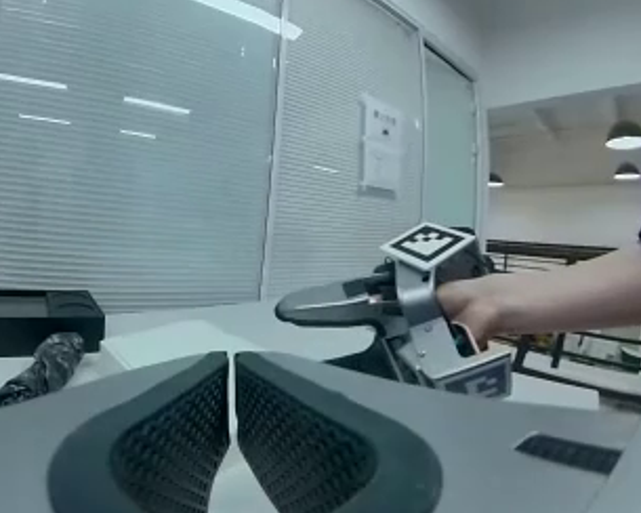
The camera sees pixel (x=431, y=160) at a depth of 1.912 metres.
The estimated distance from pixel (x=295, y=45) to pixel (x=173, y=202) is 0.826 metres.
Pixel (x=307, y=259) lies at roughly 1.317 metres from the camera.
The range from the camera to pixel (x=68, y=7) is 0.555 metres.
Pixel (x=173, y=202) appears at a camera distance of 0.907 metres.
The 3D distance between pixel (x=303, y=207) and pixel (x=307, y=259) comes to 0.215 metres.
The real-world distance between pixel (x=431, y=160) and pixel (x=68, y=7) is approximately 1.956 metres.
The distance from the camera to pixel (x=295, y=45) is 1.128 metres.
